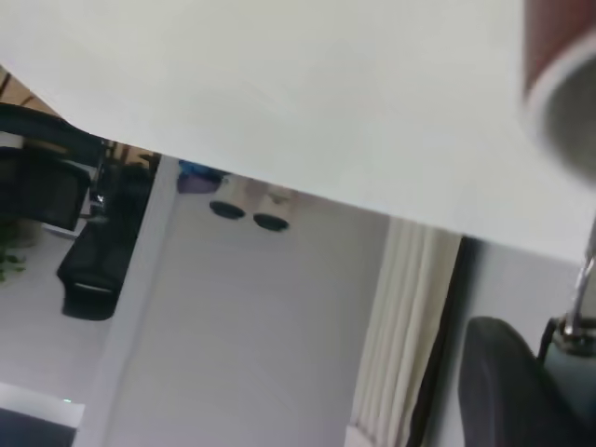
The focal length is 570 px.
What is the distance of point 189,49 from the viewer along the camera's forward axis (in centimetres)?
32.9

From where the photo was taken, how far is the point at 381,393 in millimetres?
1240

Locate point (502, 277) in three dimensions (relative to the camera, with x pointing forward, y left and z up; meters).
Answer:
(1.089, -0.376, -0.089)

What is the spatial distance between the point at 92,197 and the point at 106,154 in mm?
243

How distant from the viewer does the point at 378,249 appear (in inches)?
60.77

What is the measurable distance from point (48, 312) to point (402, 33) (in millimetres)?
3701

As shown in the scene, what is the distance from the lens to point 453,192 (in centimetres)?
47.0

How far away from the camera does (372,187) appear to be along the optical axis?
1.707 ft

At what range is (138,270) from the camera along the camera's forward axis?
149.9 cm

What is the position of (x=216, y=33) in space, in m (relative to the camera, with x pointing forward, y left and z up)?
(0.301, 0.046, 0.103)

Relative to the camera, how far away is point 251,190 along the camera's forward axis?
4.847 feet

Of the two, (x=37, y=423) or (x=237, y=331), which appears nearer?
(x=237, y=331)

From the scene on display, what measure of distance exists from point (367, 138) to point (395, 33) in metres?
0.141

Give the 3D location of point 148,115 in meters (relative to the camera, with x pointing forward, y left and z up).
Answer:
(0.469, 0.127, 0.095)

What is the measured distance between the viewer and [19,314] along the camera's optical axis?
353.5 cm

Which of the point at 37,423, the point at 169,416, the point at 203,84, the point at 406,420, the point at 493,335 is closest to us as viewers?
the point at 493,335

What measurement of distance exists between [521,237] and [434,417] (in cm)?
71.3

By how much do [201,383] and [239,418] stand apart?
131mm

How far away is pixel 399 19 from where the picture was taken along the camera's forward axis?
0.804 feet

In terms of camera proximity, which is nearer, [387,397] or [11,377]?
[387,397]

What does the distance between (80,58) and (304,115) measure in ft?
0.507

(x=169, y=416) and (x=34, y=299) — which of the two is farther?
(x=34, y=299)

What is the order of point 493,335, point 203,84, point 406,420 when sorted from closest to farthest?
point 493,335 → point 203,84 → point 406,420
